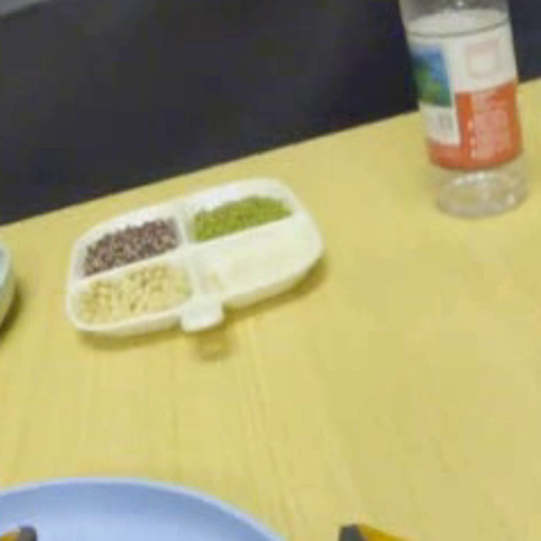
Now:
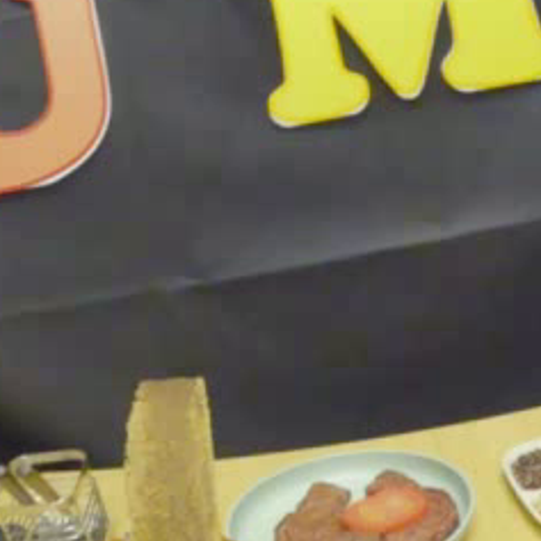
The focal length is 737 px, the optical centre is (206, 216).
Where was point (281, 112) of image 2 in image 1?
out of view
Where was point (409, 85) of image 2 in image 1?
out of view
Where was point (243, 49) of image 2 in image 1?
out of view
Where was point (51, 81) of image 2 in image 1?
out of view
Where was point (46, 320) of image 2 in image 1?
out of view
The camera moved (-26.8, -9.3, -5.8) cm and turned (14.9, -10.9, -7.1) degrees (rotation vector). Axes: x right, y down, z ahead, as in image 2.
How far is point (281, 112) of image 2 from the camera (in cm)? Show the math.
In image 1: out of view, so can't triangulate
Depth by eye ≈ 82.3 cm
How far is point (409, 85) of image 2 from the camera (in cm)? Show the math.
In image 1: out of view, so can't triangulate
Depth by eye ≈ 81.0 cm
